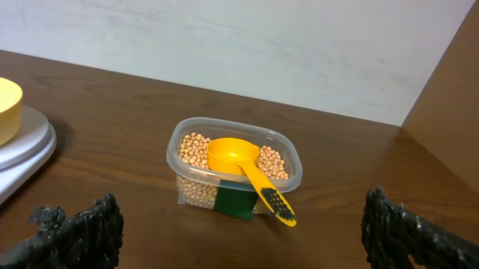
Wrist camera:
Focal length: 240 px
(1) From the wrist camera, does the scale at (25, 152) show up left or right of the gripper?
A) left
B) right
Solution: A)
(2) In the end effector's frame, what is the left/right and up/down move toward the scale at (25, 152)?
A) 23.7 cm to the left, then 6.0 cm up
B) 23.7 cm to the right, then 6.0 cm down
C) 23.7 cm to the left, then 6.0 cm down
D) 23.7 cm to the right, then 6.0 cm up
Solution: C)
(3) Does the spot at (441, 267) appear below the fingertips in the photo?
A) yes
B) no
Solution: A)
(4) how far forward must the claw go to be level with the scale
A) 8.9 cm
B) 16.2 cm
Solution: B)
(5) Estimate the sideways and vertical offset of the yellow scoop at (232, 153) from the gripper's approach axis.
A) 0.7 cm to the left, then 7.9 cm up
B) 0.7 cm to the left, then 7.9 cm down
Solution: B)
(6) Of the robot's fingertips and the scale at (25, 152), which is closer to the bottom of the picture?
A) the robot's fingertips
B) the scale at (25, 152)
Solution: A)
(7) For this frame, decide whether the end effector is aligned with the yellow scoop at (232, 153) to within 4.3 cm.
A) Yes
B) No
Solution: B)
